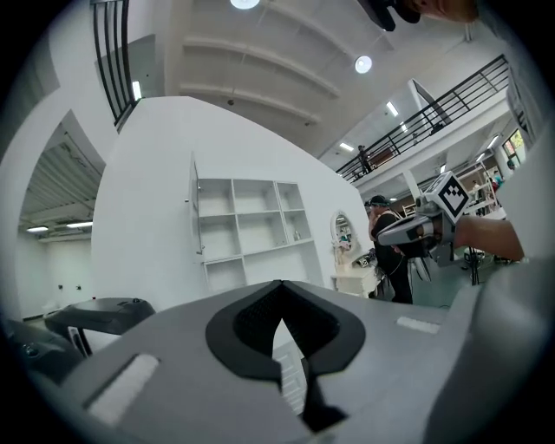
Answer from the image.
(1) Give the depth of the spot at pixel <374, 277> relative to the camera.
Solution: Its depth is about 123.7cm.
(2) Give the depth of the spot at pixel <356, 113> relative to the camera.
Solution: Its depth is about 331.7cm.
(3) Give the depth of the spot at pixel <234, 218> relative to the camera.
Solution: Its depth is about 95.9cm.
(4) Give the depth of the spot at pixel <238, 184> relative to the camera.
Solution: Its depth is about 111.4cm.
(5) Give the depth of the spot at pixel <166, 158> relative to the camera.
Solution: Its depth is about 97.9cm.
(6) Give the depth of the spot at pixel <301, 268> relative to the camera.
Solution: Its depth is about 134.2cm.
